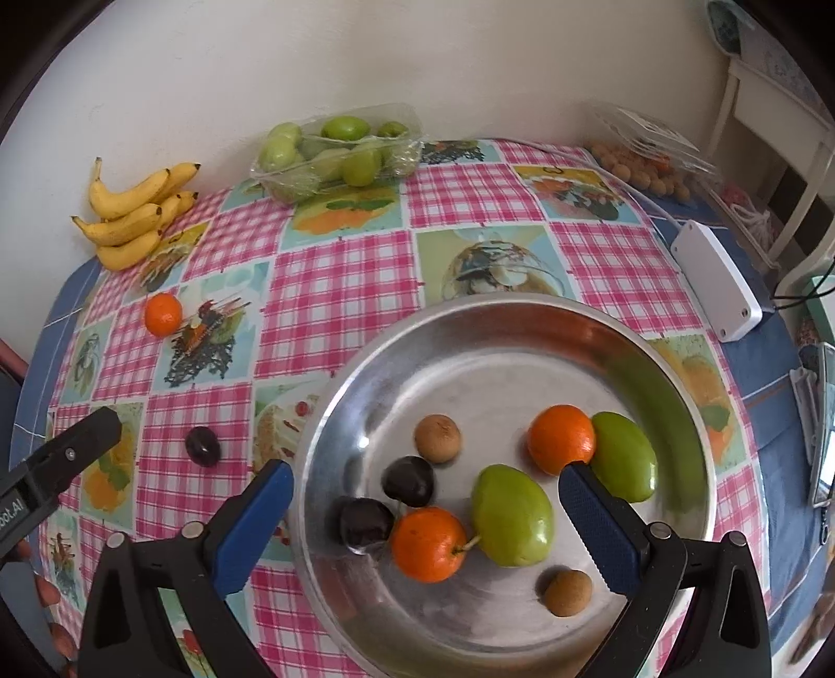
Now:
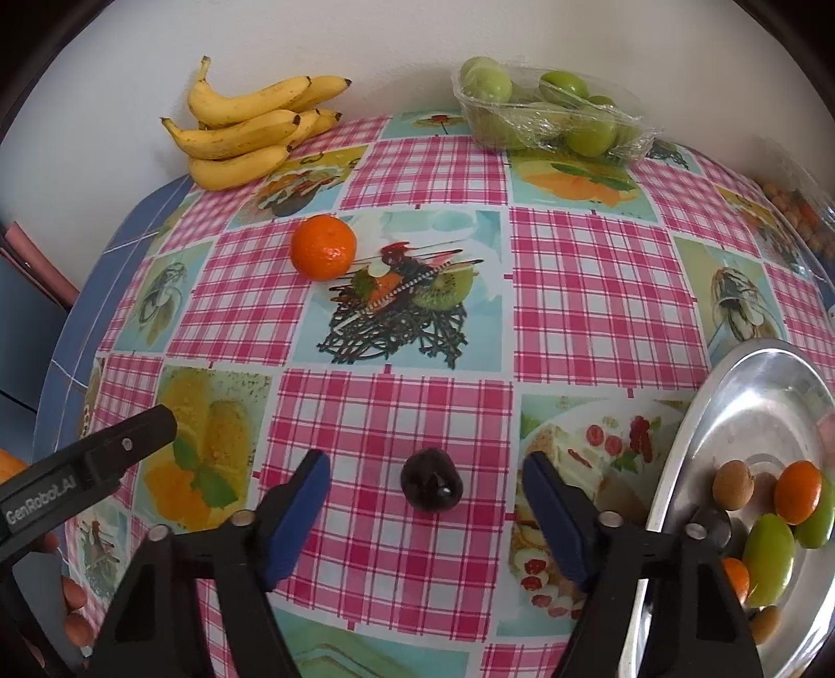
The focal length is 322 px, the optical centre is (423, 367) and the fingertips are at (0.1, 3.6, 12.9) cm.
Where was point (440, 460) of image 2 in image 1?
[200, 432]
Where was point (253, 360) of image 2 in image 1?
[135, 394]
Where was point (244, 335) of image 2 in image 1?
[131, 379]
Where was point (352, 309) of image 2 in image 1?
[181, 352]
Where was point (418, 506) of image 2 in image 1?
[203, 466]
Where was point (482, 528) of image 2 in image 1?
[237, 477]
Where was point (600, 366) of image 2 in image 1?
[311, 359]
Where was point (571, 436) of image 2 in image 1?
[284, 411]
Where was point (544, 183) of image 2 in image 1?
[307, 226]
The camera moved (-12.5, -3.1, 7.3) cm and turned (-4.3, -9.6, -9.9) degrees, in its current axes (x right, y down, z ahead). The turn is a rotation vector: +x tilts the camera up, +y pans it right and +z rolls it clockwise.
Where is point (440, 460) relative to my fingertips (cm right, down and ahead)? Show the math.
Match in image 1: (200, 432)
Lens distortion: too large to triangulate
Estimated depth ≈ 12.0 cm
Right of the camera = (x - centre x) · depth / focal length = (440 - 423) · 12.0 / 322 = 0.6 cm
Down from the camera = (y - centre y) · depth / focal length = (460 - 367) · 12.0 / 322 = 3.5 cm
Offset = (right, down, depth) - fingertips = (0.6, 3.5, 12.0) - (0.1, 3.6, 12.9) = (0.5, -0.1, -0.9) cm
Between the fingers? yes
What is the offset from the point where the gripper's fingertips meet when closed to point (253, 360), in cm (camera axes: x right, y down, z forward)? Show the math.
Match in image 1: (135, 394)
Lens distortion: too large to triangulate
Estimated depth ≈ 17.4 cm
Right of the camera ≈ -10.2 cm
Down from the camera ≈ -0.4 cm
Offset = (right, down, depth) - fingertips = (-10.2, -0.4, 17.4) - (0.1, 3.6, 12.9) = (-10.3, -4.0, 4.5) cm
Between the fingers? no
